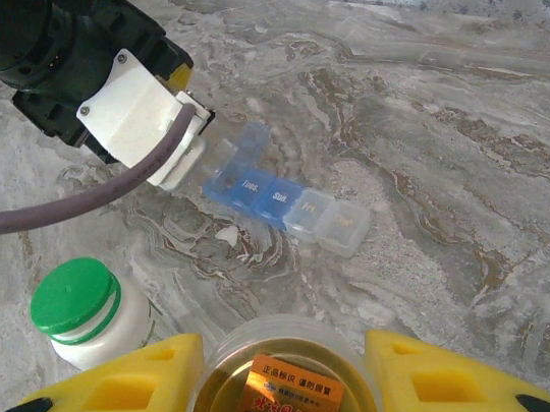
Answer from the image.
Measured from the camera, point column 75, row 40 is 215 mm away.
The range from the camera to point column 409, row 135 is 371 mm.
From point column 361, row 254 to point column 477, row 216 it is 94 mm.
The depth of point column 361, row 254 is 298 mm.
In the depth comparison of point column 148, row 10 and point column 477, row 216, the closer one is point column 477, row 216.
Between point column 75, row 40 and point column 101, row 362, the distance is 172 mm.
